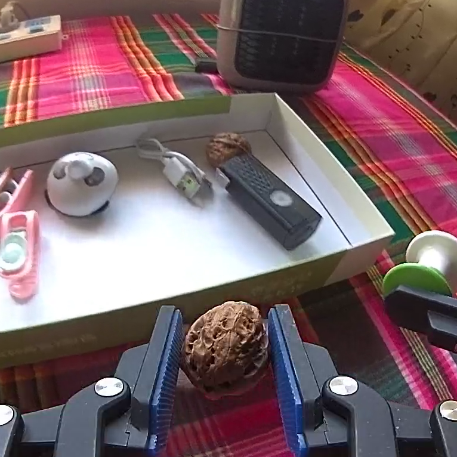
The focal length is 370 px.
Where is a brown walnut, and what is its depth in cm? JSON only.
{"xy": [225, 347], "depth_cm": 9.8}
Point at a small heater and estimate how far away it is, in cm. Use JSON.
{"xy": [282, 31], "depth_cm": 29.0}
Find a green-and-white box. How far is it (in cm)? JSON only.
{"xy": [79, 339], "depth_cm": 14.2}
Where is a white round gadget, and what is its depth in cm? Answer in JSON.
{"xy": [82, 182], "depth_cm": 20.0}
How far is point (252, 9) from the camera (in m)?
0.275
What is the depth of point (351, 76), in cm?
41.9
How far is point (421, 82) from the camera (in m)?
0.665
